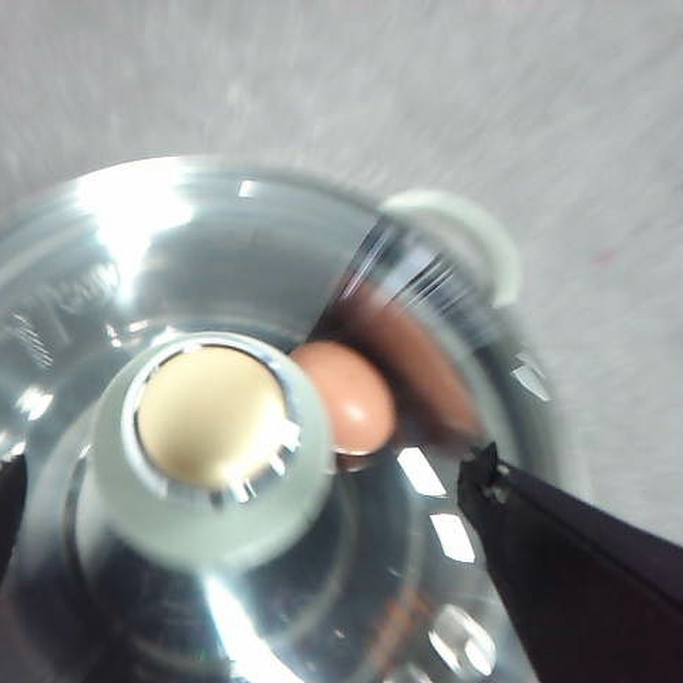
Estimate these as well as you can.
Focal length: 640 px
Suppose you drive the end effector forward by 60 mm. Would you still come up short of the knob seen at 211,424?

nope

